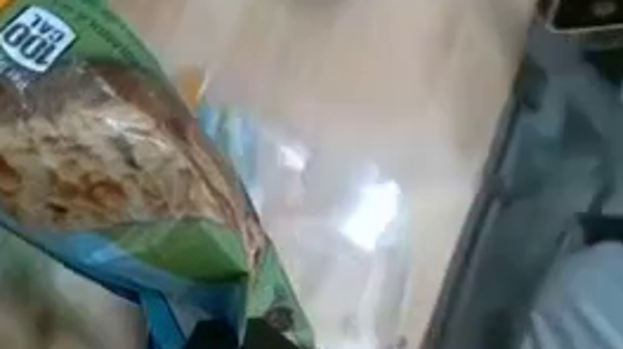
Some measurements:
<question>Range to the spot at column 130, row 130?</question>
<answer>99 millimetres</answer>
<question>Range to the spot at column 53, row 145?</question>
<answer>95 millimetres</answer>
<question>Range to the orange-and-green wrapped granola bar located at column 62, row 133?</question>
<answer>95 millimetres</answer>
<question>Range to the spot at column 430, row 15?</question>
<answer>316 millimetres</answer>
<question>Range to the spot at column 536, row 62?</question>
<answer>378 millimetres</answer>
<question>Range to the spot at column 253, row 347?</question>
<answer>94 millimetres</answer>
